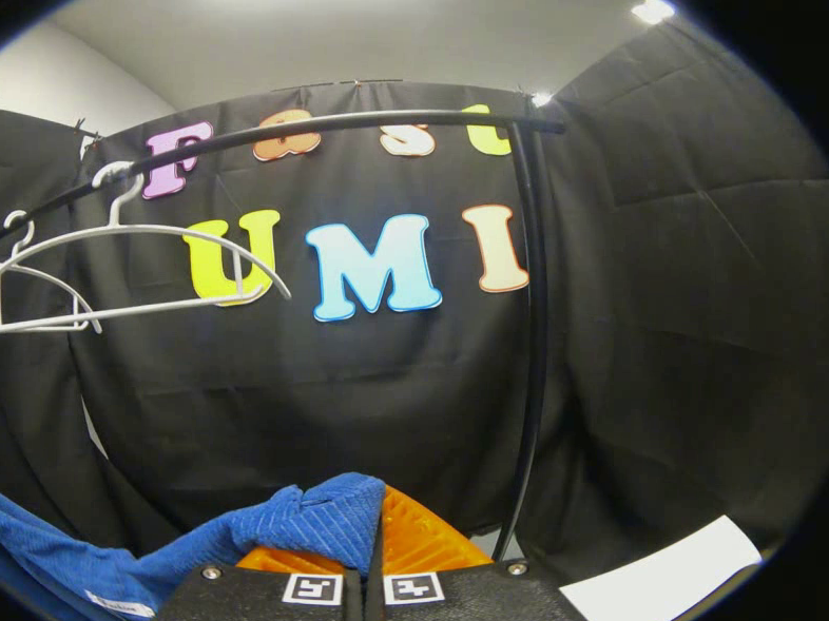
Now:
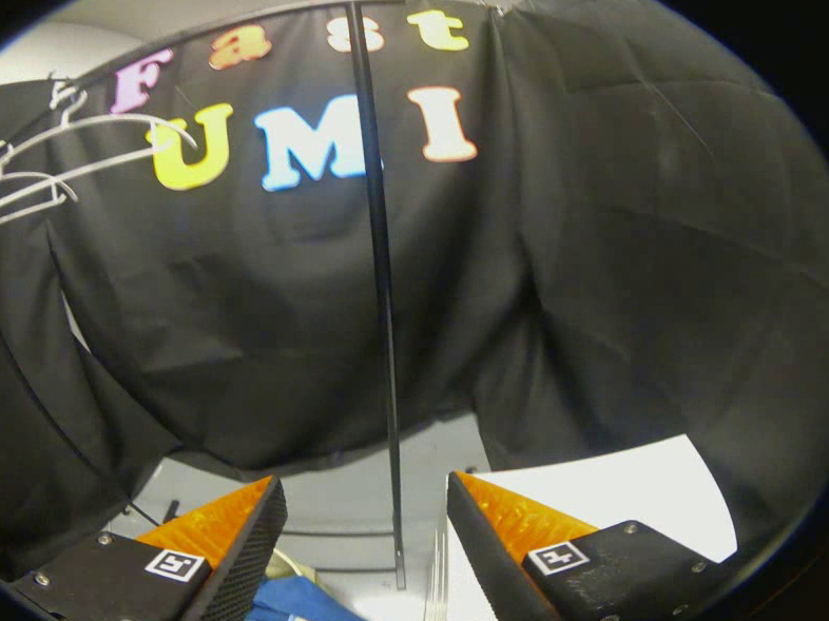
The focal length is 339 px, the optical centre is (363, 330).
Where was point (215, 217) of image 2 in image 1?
[261, 346]
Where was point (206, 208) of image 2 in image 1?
[250, 335]
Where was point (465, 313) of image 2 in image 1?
[511, 441]
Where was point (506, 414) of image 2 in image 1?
[545, 523]
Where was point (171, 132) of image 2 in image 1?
[212, 242]
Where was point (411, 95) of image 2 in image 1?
[466, 214]
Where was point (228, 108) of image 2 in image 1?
[275, 214]
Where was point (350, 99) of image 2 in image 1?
[408, 221]
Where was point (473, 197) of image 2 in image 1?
[522, 328]
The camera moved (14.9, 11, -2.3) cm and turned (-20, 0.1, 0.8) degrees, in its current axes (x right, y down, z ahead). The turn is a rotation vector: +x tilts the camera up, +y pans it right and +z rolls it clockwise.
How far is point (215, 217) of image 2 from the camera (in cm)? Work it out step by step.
Match in image 1: (261, 346)
Lens distortion: too large to triangulate
Estimated depth ≈ 88.1 cm
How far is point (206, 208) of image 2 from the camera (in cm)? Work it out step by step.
Match in image 1: (250, 335)
Lens distortion: too large to triangulate
Estimated depth ≈ 86.6 cm
